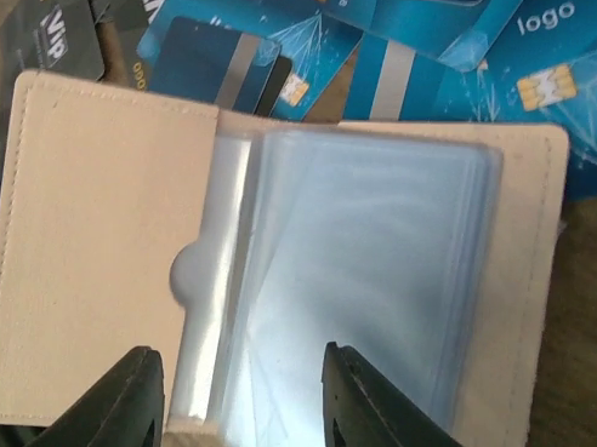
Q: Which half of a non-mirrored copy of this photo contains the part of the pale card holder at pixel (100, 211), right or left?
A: left
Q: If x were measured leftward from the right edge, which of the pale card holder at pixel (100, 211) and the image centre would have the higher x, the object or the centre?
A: the object
